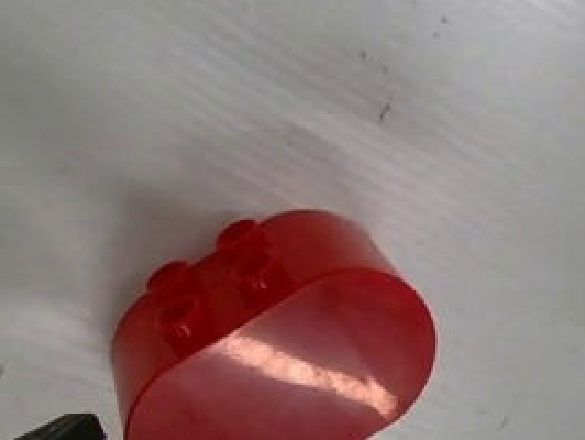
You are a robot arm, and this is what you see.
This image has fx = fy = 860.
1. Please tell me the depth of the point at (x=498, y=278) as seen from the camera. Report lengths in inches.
7.8 inches
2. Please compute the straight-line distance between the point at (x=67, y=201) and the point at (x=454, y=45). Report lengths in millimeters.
81 millimeters
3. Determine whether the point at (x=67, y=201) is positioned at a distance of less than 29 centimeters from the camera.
yep
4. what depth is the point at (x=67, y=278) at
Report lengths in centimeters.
17.3 centimeters
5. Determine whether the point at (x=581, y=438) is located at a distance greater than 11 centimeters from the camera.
yep
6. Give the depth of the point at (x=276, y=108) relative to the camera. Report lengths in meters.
0.172 meters
